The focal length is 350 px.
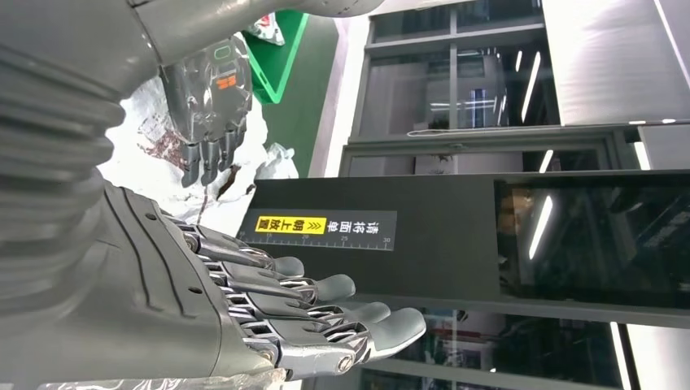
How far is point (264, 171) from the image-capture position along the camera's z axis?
612 mm
